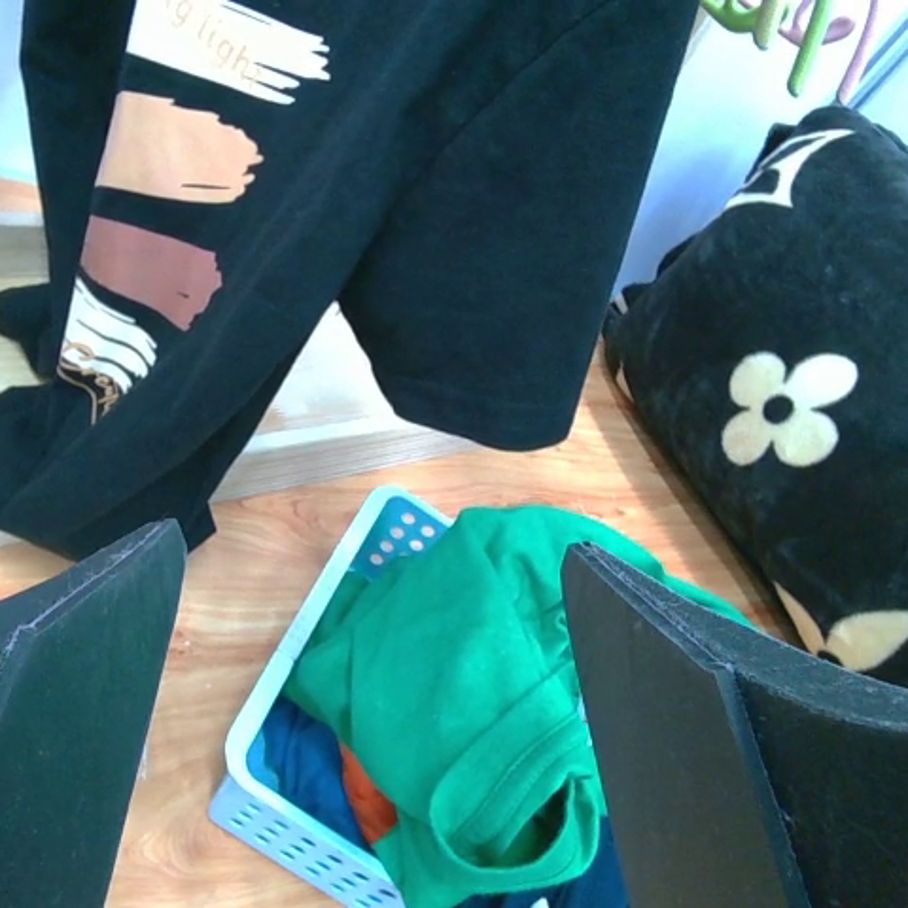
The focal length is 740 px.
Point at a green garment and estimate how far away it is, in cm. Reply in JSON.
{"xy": [436, 666], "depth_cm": 30.5}
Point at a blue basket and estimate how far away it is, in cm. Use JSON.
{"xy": [394, 524], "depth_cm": 47.7}
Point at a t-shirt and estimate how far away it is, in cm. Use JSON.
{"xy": [428, 165], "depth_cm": 26.4}
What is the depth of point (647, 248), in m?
0.946
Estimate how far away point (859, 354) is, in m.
0.575
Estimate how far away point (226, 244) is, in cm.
33.2
